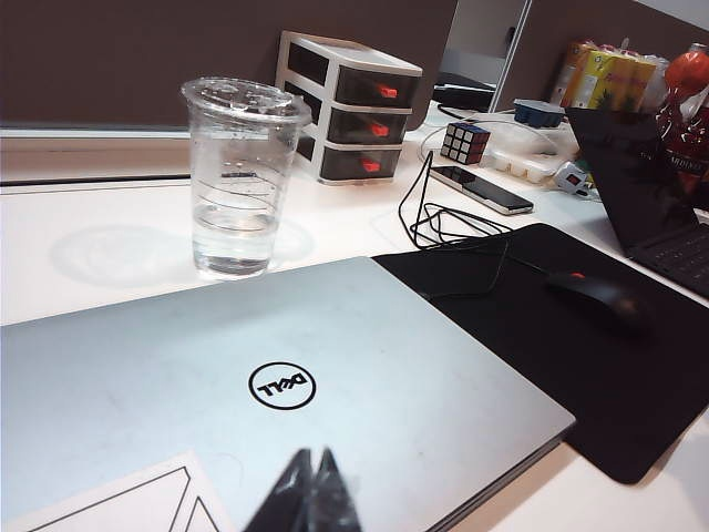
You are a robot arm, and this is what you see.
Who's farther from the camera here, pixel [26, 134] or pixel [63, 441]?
pixel [26, 134]

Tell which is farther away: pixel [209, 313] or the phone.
phone

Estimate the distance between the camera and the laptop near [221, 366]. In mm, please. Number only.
301

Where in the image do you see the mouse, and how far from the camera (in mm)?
[598, 295], 486 millimeters

